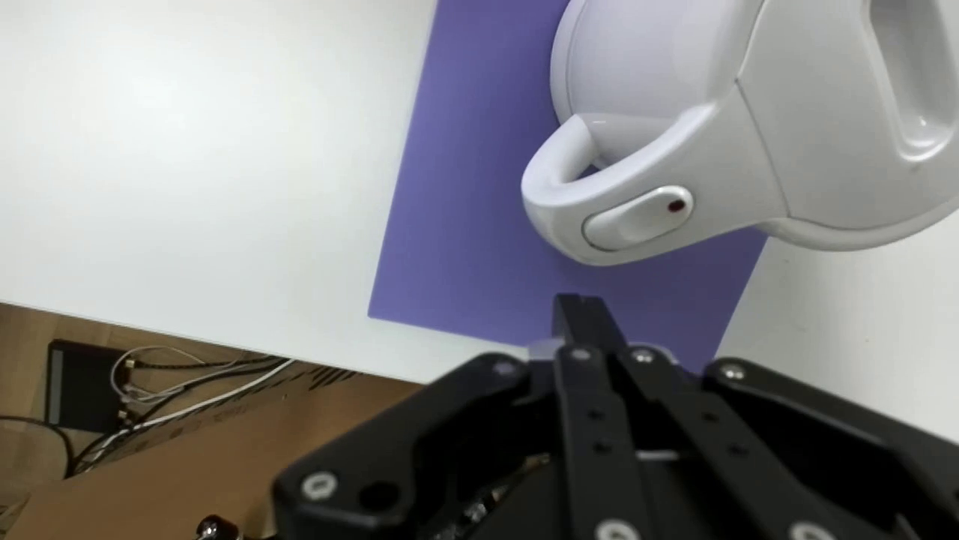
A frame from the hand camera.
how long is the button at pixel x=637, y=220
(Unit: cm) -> 3.8
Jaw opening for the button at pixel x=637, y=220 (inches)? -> 0.6
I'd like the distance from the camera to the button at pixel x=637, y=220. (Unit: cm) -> 18.7
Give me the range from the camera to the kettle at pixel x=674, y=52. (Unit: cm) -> 19.1
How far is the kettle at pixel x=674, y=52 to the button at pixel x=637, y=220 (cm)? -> 6.0
